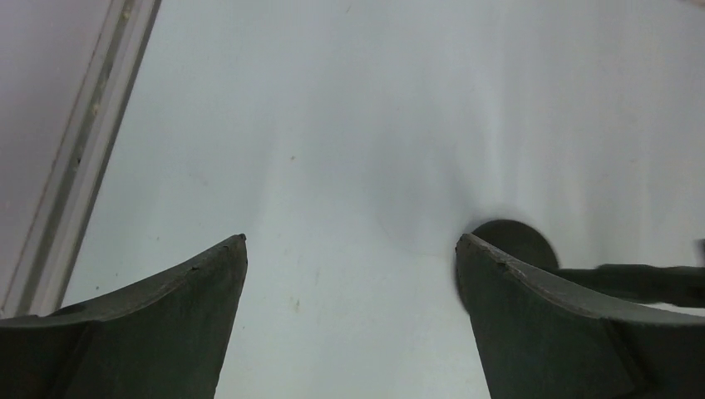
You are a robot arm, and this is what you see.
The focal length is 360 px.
### Which is the far one, the spot at <230, 307> or the spot at <138, 184>?
the spot at <138, 184>

### Need the farther of the spot at <515, 48> and the spot at <322, 269> from the camera.
the spot at <515, 48>

### Between the spot at <230, 307> and the spot at <475, 196>, what's the distance?
~287 mm

### The spot at <138, 184> from the spot at <515, 48>, distance?
~409 mm

### depth of the spot at <475, 196>
~359 mm

### The spot at <271, 21> closer than the spot at <69, 381>? True or false?
false

### Based on this photo, what's the distance between the spot at <69, 381> and the spot at <271, 21>?
~348 mm

